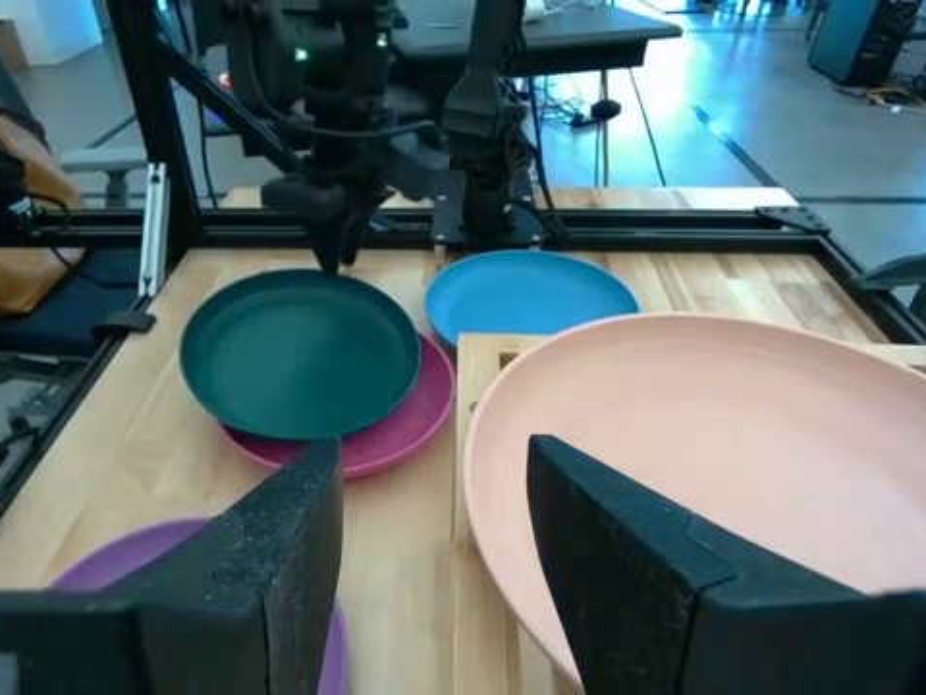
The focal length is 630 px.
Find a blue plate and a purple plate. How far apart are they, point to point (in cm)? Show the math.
Blue plate: pixel (531, 292), depth ~ 63.1 cm
Purple plate: pixel (110, 556), depth ~ 40.4 cm
Gap in the image plane ~ 37.8 cm
Depth gap = 63.1 - 40.4 = 22.7 cm
Total distance = sqrt(gap in the image plane**2 + depth gap**2) = sqrt(37.8**2 + 22.7**2) = 44.1 cm
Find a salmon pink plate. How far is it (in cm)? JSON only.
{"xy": [826, 452], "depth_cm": 24.8}
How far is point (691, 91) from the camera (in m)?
3.762
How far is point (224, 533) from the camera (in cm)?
6.9
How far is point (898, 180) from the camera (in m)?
2.741
